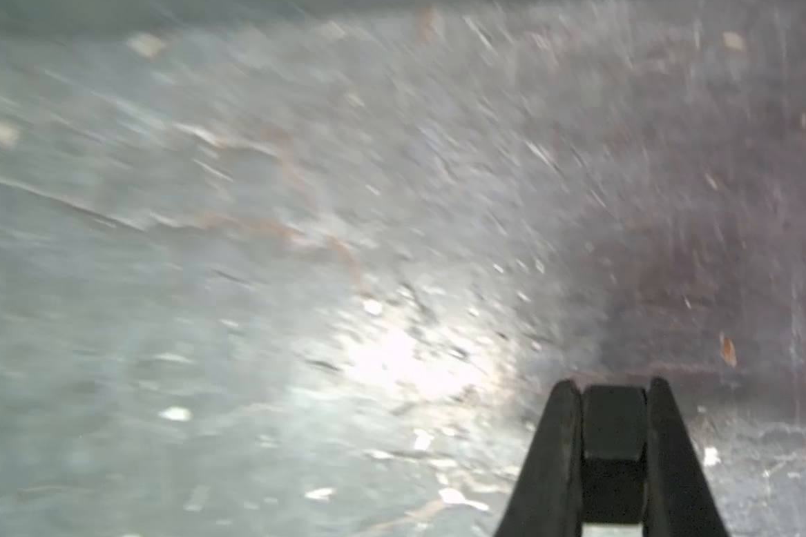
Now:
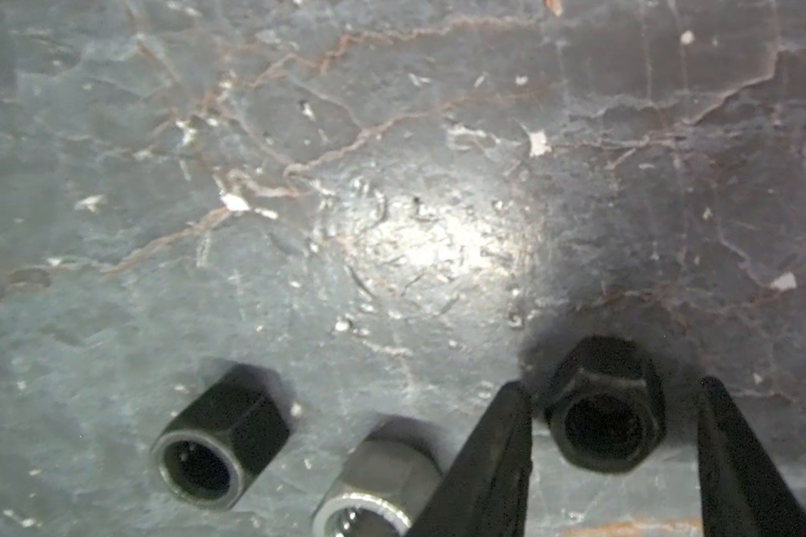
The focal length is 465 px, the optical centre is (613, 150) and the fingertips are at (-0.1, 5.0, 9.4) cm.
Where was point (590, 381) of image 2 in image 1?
out of view
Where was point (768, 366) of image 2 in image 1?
out of view
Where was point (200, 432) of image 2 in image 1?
out of view
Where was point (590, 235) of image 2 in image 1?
[746, 528]
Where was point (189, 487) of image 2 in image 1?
out of view
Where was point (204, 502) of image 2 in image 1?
out of view
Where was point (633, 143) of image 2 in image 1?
[784, 457]
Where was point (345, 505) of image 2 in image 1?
out of view
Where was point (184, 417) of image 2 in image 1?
out of view
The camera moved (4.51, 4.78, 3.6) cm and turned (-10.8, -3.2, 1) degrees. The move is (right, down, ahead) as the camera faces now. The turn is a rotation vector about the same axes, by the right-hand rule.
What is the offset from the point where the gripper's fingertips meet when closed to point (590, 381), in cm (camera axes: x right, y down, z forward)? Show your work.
Match in image 1: out of view, so can't triangulate
Depth by eye ~ 8.6 cm
Right of the camera ~ -0.4 cm
Down from the camera ~ 4.0 cm
Offset = (right, down, depth) - fingertips = (-0.4, 4.0, 8.6) - (-0.1, 5.0, 9.4) = (-0.3, -1.0, -0.8) cm
Would the fingertips close on that exact spot? maybe
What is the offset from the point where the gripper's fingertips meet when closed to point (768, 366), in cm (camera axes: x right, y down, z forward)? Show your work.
Match in image 1: out of view, so can't triangulate
Depth by eye ~ 9.4 cm
Right of the camera ~ 3.1 cm
Down from the camera ~ 4.1 cm
Offset = (right, down, depth) - fingertips = (3.1, 4.1, 9.4) - (-0.1, 5.0, 9.4) = (3.2, -0.9, 0.0) cm
Would the fingertips close on that exact spot? maybe
